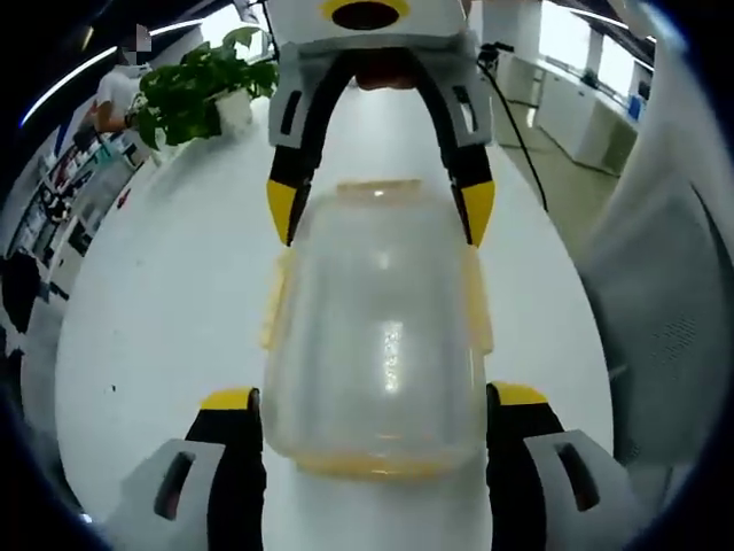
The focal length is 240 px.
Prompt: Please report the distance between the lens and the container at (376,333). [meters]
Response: About 0.16 m

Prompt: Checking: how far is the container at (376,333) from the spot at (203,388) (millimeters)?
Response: About 175 mm

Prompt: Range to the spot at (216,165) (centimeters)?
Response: About 37 cm

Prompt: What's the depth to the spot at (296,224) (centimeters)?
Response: About 16 cm

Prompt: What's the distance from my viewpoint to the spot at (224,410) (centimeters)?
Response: About 7 cm

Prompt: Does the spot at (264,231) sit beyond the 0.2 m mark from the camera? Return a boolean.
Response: True

